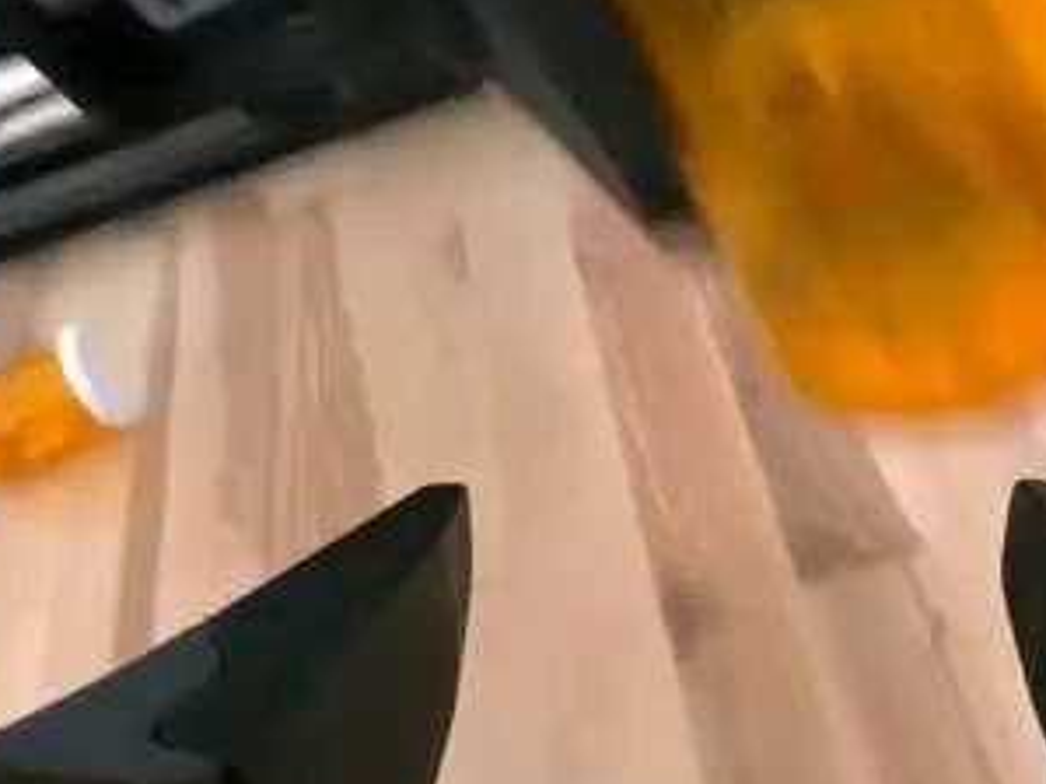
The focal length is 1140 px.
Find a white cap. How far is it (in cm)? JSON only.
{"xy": [106, 372], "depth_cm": 45.9}
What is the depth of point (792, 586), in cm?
35.0
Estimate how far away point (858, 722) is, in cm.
32.1
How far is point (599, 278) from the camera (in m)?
0.45
